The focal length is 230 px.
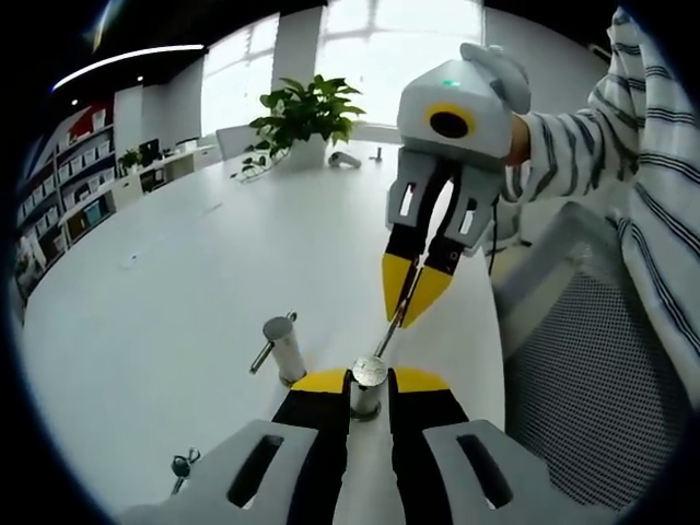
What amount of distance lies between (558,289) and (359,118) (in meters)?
2.500

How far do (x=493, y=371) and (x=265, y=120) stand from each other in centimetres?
87.8

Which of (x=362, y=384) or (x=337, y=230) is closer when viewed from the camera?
(x=362, y=384)

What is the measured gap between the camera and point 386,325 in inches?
8.79

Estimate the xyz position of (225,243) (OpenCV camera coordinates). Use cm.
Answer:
(-22.6, -3.9, 32.4)

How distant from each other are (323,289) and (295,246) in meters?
0.103

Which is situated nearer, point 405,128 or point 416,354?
point 405,128

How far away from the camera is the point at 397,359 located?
192mm

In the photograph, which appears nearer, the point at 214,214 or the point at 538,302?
the point at 538,302

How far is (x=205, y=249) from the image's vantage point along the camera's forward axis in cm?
30.4

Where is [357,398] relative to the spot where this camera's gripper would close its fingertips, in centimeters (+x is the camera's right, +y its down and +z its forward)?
(-0.9, 2.2, 0.9)

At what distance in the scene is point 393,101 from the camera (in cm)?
189.6

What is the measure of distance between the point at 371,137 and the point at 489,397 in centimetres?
247.5

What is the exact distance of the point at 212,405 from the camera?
13.1cm

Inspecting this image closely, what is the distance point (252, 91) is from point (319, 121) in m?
2.868

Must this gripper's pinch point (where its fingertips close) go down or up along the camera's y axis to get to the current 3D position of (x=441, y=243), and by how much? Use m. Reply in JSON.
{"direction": "up", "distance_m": 0.074}

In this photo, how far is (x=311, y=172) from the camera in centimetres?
70.4

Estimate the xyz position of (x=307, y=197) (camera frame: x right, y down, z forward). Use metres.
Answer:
(-0.133, -0.161, 0.504)

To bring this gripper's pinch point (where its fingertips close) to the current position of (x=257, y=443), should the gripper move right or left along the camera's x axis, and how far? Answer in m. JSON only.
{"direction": "left", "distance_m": 0.034}

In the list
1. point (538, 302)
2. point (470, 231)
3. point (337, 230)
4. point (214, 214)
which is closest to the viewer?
point (470, 231)

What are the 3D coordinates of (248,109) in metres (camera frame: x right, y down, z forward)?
(-1.655, -2.230, 2.400)

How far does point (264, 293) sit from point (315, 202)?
0.285 meters

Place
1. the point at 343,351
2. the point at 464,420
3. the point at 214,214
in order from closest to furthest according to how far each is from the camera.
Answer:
1. the point at 464,420
2. the point at 343,351
3. the point at 214,214

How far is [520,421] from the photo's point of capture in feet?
0.484

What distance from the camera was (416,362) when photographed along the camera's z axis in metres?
0.189

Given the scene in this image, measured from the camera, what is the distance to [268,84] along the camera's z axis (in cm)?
212.8

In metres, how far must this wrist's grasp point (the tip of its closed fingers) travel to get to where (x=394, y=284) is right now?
0.064
